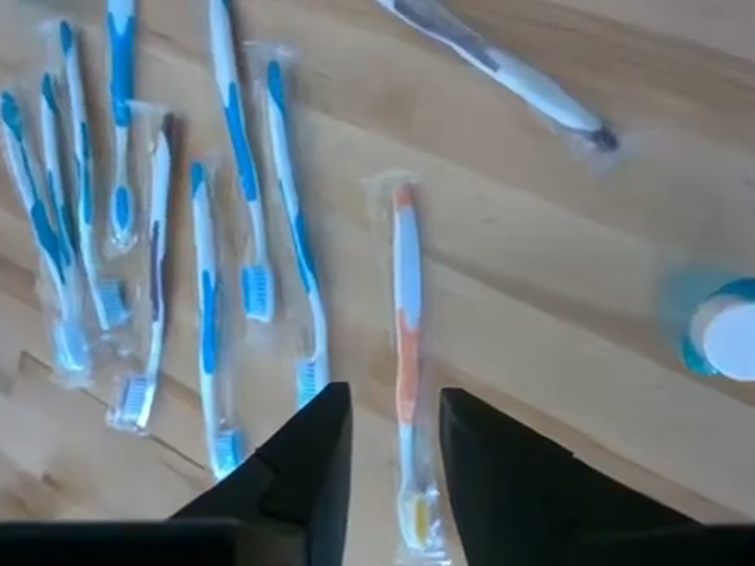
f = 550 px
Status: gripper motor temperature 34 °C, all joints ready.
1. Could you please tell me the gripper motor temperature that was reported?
The reported gripper motor temperature is 34 °C.
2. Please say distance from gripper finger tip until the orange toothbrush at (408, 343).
It's 0.185 m.
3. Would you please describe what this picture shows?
A dark two-fingered gripper is over a wooden surface with many toothbrushes in clear wrappers, most of them blue and white and one orange and white, and a bluish object with a round white top sits at the right.
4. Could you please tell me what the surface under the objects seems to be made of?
Light brown wood
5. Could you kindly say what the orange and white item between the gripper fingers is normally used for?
Brushing teeth
